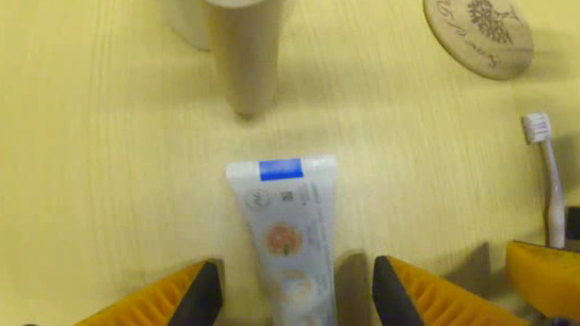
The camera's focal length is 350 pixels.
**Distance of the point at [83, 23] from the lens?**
165 millimetres

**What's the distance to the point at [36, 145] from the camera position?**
155 millimetres

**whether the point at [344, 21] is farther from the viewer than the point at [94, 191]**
yes

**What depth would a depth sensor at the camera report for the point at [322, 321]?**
145 millimetres

